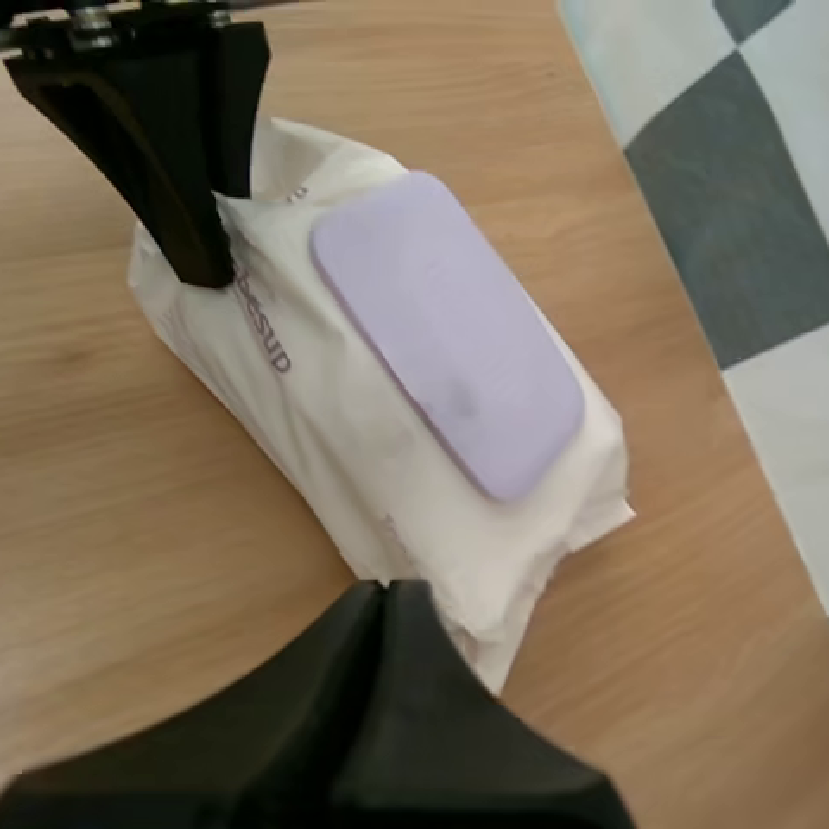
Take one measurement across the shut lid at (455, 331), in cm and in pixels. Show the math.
Actual size: about 11.0 cm
Edge pixels: (358, 197), (551, 462)
Apparent size = sqrt((551 - 358)^2 + (462 - 197)^2) = 328 px
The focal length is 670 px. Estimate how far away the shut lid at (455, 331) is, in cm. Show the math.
Depth = focal length * actual size / apparent size = 670 * 11.0 / 328 = 22.5 cm
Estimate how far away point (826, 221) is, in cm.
33.6
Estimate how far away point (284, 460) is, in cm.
23.9
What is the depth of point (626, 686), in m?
0.313
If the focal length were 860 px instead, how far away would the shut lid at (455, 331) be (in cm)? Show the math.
Depth = focal length * actual size / apparent size = 860 * 11.0 / 328 = 28.8 cm
